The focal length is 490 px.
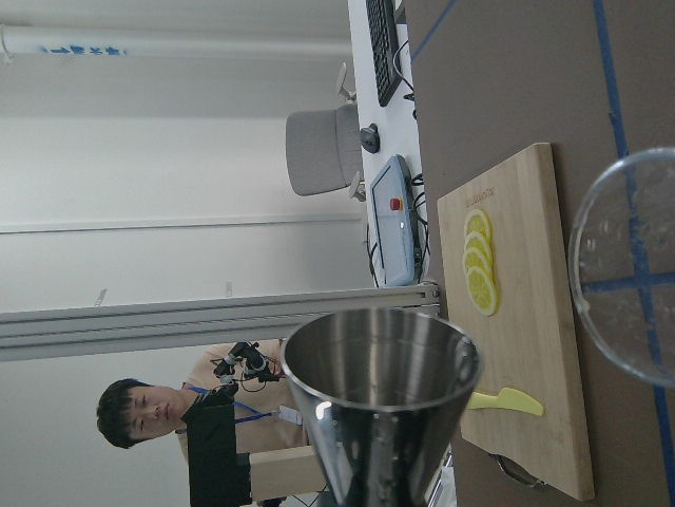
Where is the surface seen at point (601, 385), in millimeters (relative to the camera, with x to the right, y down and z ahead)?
(228, 111, 424)

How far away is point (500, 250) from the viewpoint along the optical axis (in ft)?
1.773

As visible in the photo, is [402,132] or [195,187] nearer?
[402,132]

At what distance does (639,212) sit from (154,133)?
2882mm

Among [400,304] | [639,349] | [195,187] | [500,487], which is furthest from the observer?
[195,187]

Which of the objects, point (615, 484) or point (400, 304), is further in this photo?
point (400, 304)

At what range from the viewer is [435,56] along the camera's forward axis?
71.7cm

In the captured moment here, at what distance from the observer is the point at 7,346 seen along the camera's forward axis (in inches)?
24.34

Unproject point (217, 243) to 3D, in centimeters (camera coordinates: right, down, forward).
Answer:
(-65.4, -7.0, 266.9)

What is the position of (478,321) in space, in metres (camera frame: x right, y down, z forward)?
(0.172, 0.080, 0.601)

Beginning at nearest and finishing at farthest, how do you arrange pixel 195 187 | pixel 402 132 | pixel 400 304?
1. pixel 400 304
2. pixel 402 132
3. pixel 195 187

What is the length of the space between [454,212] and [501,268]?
0.132 metres

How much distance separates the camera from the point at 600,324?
15.0 cm

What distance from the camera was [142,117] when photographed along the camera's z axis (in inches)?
107.35

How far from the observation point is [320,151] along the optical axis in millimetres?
2381

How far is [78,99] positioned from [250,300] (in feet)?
8.381

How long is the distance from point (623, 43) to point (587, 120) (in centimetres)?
6.5

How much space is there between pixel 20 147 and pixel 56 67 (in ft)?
1.632

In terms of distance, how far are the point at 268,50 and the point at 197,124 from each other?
59.2 centimetres

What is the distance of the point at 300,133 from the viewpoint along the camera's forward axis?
2.388 meters

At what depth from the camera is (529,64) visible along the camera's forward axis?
49.8 centimetres

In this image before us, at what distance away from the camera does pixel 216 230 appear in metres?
2.680

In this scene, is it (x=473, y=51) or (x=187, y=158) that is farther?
(x=187, y=158)
